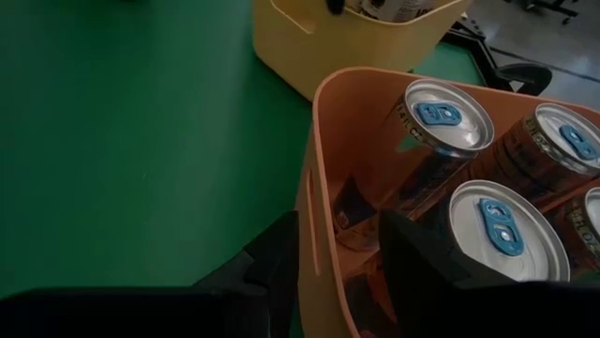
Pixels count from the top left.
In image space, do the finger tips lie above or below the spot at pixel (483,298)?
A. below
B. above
B
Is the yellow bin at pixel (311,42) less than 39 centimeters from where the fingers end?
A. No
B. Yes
B
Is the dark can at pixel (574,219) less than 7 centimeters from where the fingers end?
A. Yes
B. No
B
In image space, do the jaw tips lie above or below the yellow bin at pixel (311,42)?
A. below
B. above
A
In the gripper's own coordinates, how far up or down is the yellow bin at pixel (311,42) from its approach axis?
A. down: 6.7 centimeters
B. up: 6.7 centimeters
B
